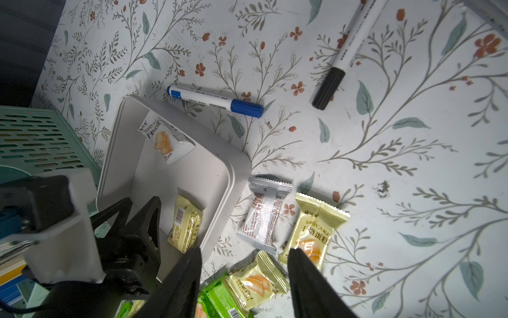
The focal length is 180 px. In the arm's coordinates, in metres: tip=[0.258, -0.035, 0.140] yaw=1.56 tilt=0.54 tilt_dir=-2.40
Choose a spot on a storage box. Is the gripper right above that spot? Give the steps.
Storage box: at (209, 176)
Where the gripper would land: (287, 194)
Offset right in the image ≈ -0.112 m
Offset up in the image ≈ 0.011 m
Image right, in the arm's axes = (cos(yaw), sin(yaw)) = (cos(1.56), sin(1.56)) = (0.011, 1.000)
Image up, in the arm's axes = (-sin(yaw), cos(yaw)) = (-1.000, 0.011)
Move = offset right * image right + offset up * image up = -0.112 * (0.011, 1.000) + 0.011 * (-1.000, 0.011) = (-0.012, -0.112) m
New position = tip + move = (0.258, -0.035) + (-0.012, -0.112) = (0.246, -0.147) m
Distance to move = sqrt((-0.012)^2 + (-0.112)^2) = 0.113 m
Lined up (within 0.02 m)? 0.113 >= 0.02, so no
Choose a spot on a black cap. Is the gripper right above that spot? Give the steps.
Black cap: at (330, 84)
Where the gripper would land: (287, 194)
Offset right in the image ≈ 0.041 m
Offset up in the image ≈ 0.110 m
Image right, in the arm's axes = (cos(yaw), sin(yaw)) = (cos(1.56), sin(1.56)) = (0.011, 1.000)
Image up, in the arm's axes = (-sin(yaw), cos(yaw)) = (-1.000, 0.011)
Move = offset right * image right + offset up * image up = 0.041 * (0.011, 1.000) + 0.110 * (-1.000, 0.011) = (-0.110, 0.042) m
New position = tip + move = (0.258, -0.035) + (-0.110, 0.042) = (0.148, 0.007) m
Distance to move = sqrt((-0.110)^2 + 0.042^2) = 0.118 m
Lined up (within 0.02 m)? 0.118 >= 0.02, so no
